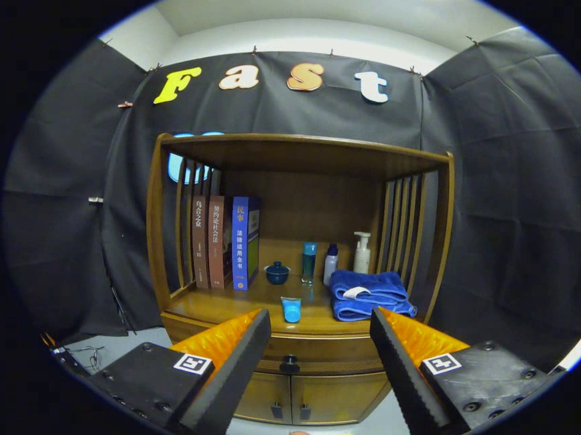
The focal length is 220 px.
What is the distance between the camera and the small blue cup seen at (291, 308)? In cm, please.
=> 40 centimetres
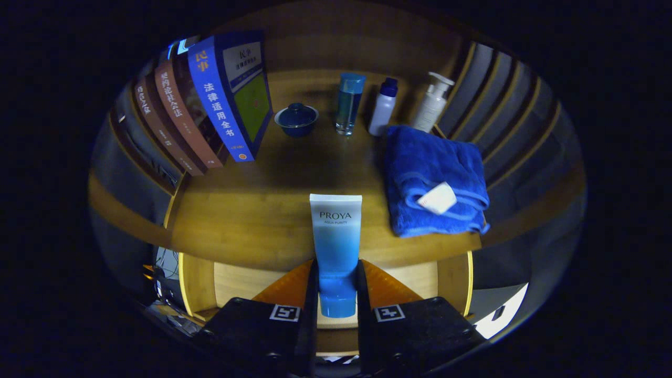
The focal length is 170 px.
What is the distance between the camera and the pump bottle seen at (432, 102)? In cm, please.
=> 22 centimetres
